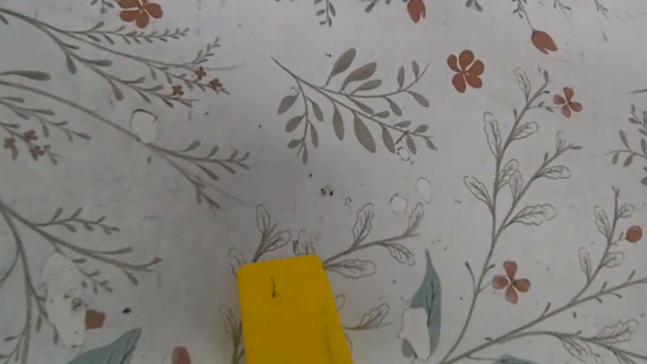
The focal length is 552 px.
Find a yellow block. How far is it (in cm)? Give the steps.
Position in the image: (299, 339)
Edge pixels: (244, 347), (342, 328)
Size in the image = sqrt((342 - 244)**2 + (347 - 328)**2) = 100 px
Physical size ~ 2.9 cm
Depth = focal length * physical size / size in the image = 552 * 2.9 / 100 = 16.0 cm
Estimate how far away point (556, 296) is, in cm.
20.9
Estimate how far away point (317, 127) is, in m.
0.207
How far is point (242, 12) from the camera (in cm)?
21.2
